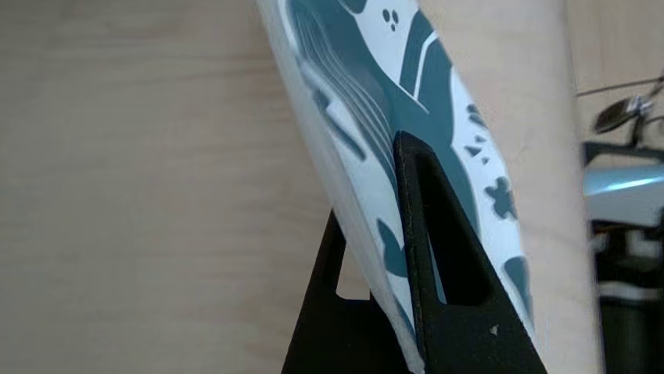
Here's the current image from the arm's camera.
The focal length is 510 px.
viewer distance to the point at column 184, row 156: 23.3 centimeters.
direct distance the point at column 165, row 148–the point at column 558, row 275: 17.7 centimeters.
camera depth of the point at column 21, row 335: 21.0 centimeters.
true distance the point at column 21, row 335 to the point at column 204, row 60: 14.4 centimeters.
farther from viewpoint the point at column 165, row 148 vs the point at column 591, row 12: The point at column 591, row 12.
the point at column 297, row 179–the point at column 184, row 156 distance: 5.5 centimeters.
